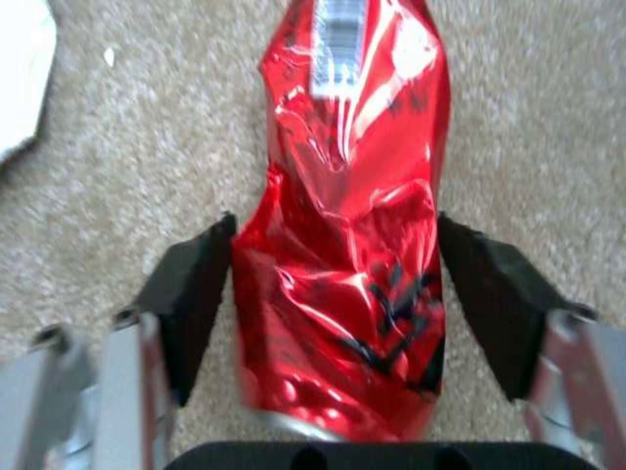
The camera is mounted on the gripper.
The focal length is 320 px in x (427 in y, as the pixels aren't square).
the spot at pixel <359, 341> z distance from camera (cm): 9
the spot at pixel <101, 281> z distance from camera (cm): 15
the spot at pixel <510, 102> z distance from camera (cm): 16
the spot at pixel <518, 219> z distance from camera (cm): 15
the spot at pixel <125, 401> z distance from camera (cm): 6
